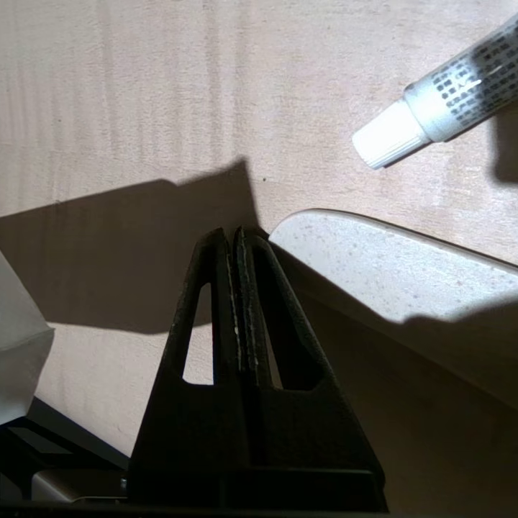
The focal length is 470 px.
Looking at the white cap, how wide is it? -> 12 mm
